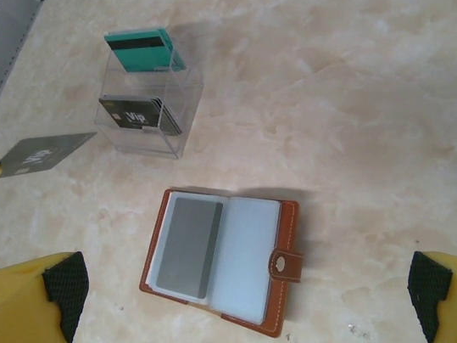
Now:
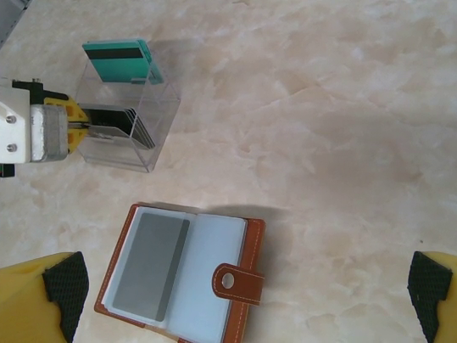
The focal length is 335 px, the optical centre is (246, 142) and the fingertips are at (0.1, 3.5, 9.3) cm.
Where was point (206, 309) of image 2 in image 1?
[246, 287]
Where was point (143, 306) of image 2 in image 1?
[185, 284]
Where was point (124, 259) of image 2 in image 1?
[163, 241]
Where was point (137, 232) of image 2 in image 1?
[173, 216]
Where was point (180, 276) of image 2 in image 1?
[218, 256]
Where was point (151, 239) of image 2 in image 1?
[187, 222]
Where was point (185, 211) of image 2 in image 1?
[217, 195]
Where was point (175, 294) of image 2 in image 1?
[215, 273]
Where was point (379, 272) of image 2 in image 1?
[412, 247]
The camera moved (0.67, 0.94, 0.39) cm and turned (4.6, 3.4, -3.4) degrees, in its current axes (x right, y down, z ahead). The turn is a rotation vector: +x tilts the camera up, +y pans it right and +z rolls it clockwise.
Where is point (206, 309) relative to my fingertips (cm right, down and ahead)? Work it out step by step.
Match in image 1: (246, 287)
Lens distortion: small, but the point shifts too little to triangulate reliably
Estimated depth ≈ 25.2 cm
Right of the camera = (x − centre x) × depth ÷ focal length = (206 − 246) × 25.2 ÷ 335 = -3.0 cm
Down from the camera = (y − centre y) × depth ÷ focal length = (309 − 142) × 25.2 ÷ 335 = 12.6 cm
Offset = (right, down, depth) − fingertips = (-3.0, 12.6, 25.2) − (0.1, 3.5, 9.3) = (-3.1, 9.1, 15.9) cm
Between the fingers? no
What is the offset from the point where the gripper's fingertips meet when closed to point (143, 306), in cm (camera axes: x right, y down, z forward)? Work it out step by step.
Match in image 1: (185, 284)
Lens distortion: small
Corrected for the turn = (185, 284) rotated by (-4.6, -3.4, 3.4) degrees = (152, 314)
Shift in x = 152 − 143 = 9 px, too small to triangulate
Estimated depth ≈ 28.2 cm
Right of the camera ≈ -8.8 cm
Down from the camera ≈ 13.9 cm
Offset = (right, down, depth) − fingertips = (-8.8, 13.9, 28.2) − (0.1, 3.5, 9.3) = (-8.9, 10.4, 18.9) cm
Between the fingers? no
